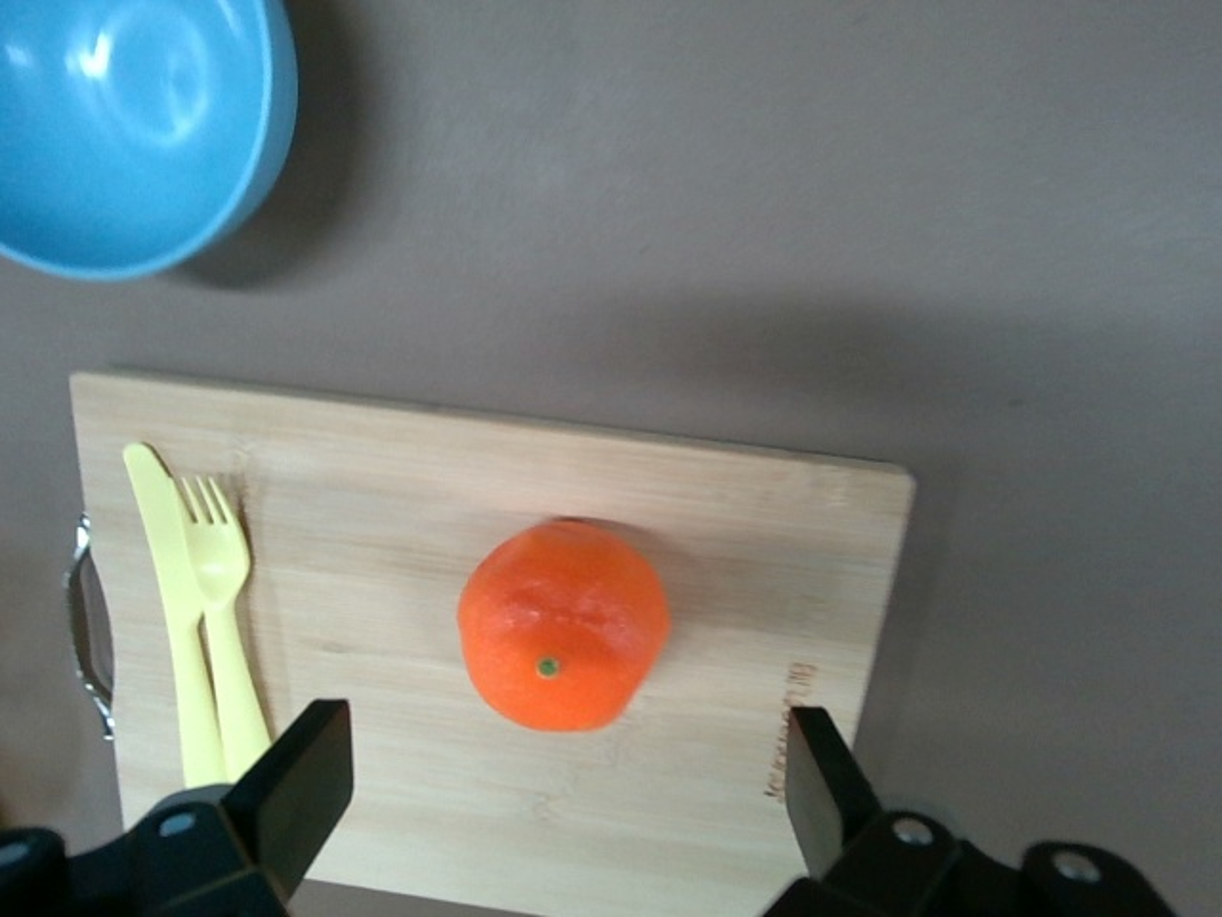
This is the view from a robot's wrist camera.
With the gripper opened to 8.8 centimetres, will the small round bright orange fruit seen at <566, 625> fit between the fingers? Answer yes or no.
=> Yes.
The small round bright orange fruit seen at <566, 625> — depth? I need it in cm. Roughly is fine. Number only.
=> 24
